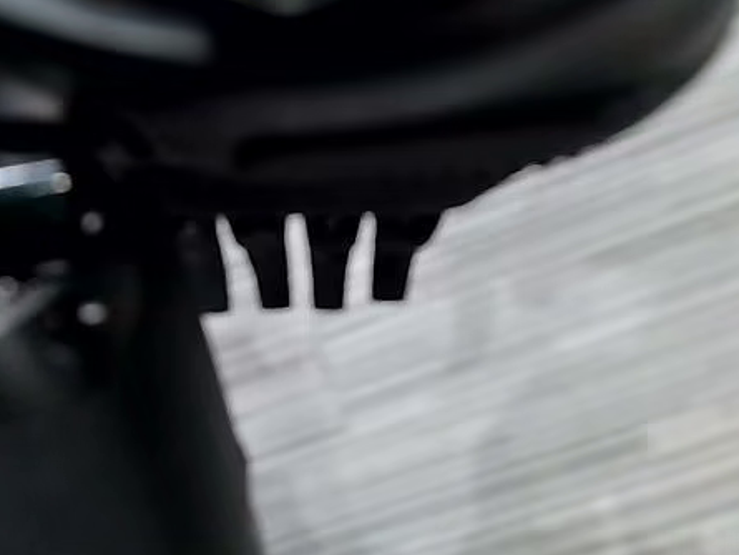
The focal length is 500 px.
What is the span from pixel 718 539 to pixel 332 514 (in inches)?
15.59

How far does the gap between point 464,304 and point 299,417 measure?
9.67 inches

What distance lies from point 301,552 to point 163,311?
24.30 inches

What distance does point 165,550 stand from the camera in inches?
2.47

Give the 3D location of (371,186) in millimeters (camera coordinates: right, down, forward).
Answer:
(0, -11, 64)

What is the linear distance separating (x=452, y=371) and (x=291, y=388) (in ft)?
0.661

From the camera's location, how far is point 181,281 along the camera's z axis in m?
0.067

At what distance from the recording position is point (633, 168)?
60.7 cm

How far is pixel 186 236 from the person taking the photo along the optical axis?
80mm

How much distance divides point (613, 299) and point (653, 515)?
0.226 m

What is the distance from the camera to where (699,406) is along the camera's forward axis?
541 millimetres

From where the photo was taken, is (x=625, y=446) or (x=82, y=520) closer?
(x=82, y=520)

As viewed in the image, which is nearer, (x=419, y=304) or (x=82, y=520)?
(x=82, y=520)

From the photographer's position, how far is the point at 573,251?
23.46 inches

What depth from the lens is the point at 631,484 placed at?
536 mm

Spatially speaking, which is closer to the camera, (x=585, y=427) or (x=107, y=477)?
(x=107, y=477)

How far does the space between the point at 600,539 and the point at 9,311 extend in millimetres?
617

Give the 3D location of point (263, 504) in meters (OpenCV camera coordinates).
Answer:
(-0.133, 0.284, 0.602)

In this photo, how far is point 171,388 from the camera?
62 mm

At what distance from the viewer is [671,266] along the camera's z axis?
576mm

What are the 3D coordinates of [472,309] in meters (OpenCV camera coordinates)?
(0.120, 0.039, 0.602)
